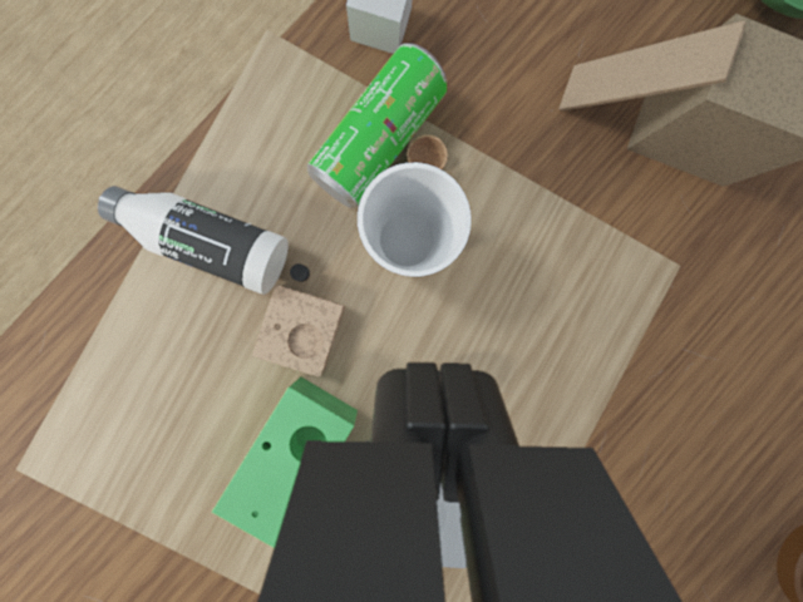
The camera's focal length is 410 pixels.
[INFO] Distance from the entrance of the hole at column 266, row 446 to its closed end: 1.3 cm
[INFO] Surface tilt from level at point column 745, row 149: 90 deg
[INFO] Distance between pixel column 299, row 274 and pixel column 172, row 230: 10.2 cm
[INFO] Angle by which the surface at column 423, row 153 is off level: 1 deg
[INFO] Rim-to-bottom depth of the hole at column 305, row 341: 0.6 cm
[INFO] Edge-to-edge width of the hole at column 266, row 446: 0.8 cm
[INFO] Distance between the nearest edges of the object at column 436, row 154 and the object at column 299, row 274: 12.7 cm
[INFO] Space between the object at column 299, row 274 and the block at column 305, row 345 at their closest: 0.8 cm
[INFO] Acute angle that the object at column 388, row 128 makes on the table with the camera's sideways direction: 53 deg
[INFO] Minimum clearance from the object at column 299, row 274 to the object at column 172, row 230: 1.0 cm
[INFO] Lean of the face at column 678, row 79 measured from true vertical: 37 deg
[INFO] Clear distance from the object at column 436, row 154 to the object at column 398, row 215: 2.8 cm
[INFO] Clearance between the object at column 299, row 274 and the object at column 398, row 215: 6.3 cm
